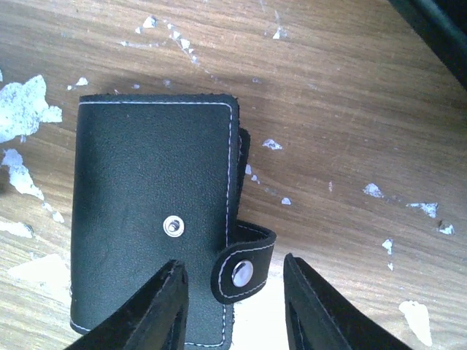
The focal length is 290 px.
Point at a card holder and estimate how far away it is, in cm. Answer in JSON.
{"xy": [161, 160], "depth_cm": 11.2}
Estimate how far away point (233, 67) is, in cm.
12.9
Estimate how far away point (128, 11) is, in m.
0.132
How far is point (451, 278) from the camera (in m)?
0.126
